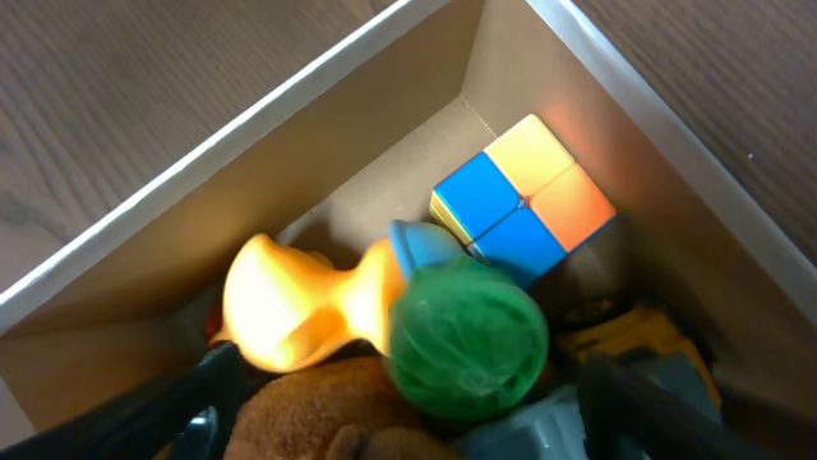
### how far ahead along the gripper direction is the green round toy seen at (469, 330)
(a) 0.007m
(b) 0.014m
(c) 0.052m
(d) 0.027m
d

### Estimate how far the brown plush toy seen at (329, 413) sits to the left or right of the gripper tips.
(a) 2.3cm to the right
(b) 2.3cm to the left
b

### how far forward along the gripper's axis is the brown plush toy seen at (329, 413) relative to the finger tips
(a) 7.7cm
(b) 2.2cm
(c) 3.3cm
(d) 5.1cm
b

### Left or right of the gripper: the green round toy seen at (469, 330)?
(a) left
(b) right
b

